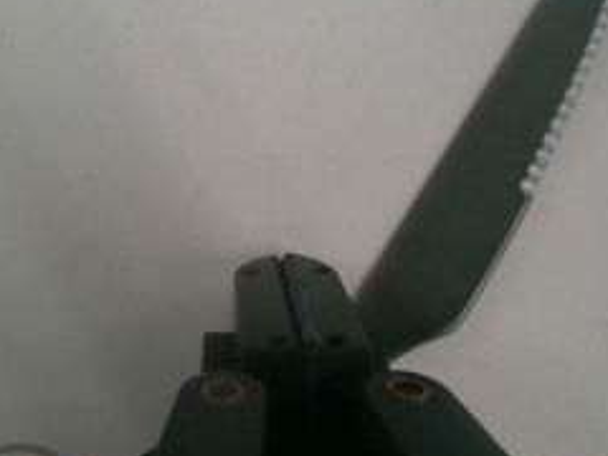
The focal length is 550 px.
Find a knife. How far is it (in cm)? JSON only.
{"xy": [502, 183], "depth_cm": 10.8}
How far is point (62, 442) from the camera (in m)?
0.115
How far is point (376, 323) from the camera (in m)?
0.096
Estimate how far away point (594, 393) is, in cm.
10.6
